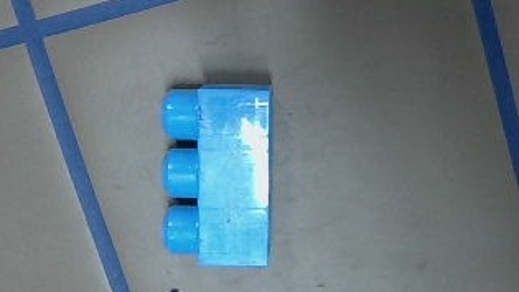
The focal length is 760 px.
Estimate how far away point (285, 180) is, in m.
0.412
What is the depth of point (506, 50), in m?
0.401
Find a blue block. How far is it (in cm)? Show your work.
Pixel: (223, 174)
Endpoints: (217, 86), (217, 264)
Span in pixels = 264 - 86 = 178 px
Physical span ≈ 9.1 cm
Distance = focal length × physical span / span in pixels = 760 × 9.1 / 178 = 38.9 cm
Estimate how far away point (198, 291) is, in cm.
42.1
